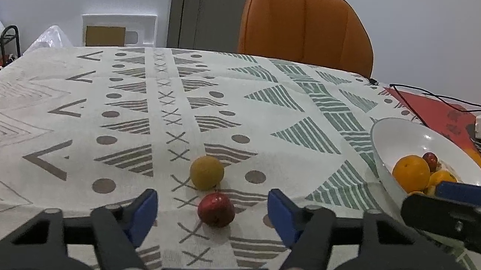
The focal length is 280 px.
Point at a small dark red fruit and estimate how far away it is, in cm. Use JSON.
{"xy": [216, 211], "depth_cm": 17.9}
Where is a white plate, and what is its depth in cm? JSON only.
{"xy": [395, 137], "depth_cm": 28.8}
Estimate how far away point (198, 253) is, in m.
0.166
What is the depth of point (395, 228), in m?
0.075
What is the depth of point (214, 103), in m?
0.325
